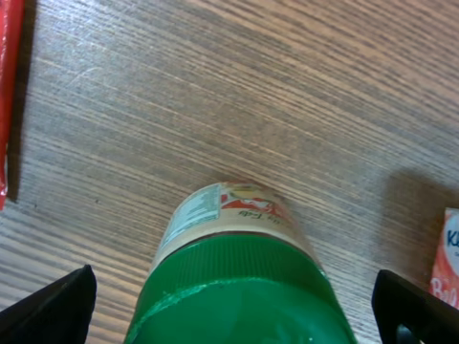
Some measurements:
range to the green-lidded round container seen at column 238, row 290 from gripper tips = 0.02 meters
